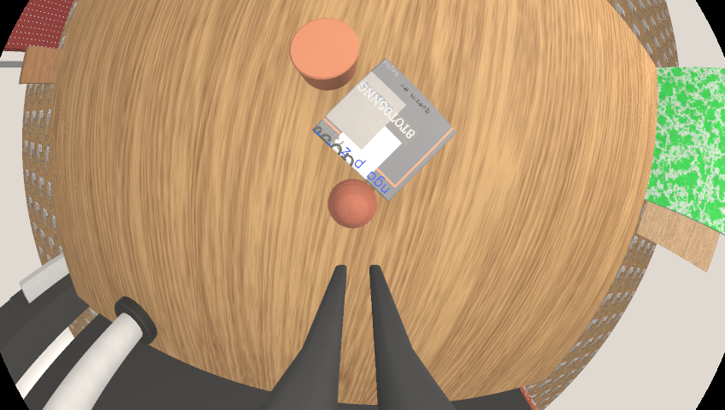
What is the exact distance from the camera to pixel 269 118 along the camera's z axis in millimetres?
192

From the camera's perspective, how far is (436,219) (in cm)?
22.6

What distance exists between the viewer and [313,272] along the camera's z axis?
0.772ft

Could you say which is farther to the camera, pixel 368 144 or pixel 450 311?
pixel 450 311

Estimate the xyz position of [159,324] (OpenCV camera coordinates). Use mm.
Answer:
(-318, 187, 254)

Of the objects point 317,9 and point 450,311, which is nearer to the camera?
point 317,9

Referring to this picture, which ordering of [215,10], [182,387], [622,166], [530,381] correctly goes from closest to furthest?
[215,10] → [622,166] → [182,387] → [530,381]

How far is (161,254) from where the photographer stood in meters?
0.222

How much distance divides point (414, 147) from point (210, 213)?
7.91 inches

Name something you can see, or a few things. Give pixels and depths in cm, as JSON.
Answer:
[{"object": "ball", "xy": [352, 203], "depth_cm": 17.7}, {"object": "cylinder", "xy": [325, 53], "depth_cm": 14.1}, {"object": "box", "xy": [385, 129], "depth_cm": 17.2}]

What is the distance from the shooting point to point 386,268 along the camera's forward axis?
0.238 m

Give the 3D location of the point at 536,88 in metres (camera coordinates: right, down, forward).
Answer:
(0.186, -0.125, 0.193)

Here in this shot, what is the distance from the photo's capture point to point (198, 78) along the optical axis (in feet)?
0.570

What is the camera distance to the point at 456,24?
174mm

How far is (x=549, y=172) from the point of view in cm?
22.0

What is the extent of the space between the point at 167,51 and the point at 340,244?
0.279 m

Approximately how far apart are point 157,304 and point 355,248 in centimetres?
30.7

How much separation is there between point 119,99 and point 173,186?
0.145m
